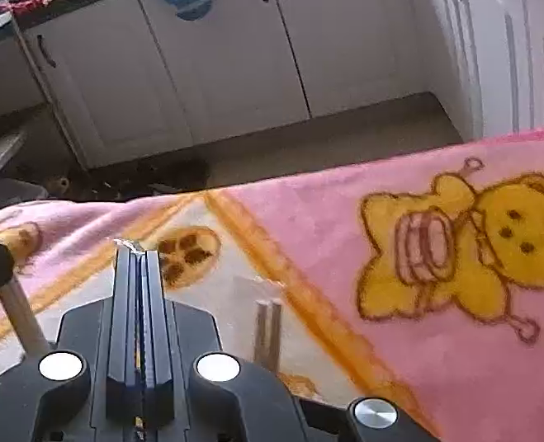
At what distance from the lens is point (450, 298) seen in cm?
37.4

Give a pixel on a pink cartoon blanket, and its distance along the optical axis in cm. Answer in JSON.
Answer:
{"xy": [513, 383], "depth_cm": 30.0}

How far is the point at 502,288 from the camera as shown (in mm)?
365

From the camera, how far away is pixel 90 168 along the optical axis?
178.2 centimetres

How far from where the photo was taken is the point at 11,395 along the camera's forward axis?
68 millimetres

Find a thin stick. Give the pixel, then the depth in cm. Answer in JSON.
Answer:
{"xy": [267, 335], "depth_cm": 18.1}

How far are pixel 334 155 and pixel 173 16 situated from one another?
26.08 inches

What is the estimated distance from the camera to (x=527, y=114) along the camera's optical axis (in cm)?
79.1

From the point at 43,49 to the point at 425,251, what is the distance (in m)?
1.524

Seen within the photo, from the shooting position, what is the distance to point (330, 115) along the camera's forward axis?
5.491 ft

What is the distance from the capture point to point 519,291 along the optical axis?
1.169 feet

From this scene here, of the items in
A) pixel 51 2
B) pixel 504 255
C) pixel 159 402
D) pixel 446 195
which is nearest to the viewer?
pixel 159 402

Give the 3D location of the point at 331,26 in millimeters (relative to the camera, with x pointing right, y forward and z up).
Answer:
(202, 1469, 579)

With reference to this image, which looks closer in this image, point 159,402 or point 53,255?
point 159,402

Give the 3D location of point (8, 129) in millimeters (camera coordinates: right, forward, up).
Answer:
(-848, 1463, 286)

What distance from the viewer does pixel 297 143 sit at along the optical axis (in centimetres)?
168.9

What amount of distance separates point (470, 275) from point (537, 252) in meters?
0.063

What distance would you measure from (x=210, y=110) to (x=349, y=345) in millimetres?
1392

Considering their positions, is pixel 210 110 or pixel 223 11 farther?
pixel 210 110
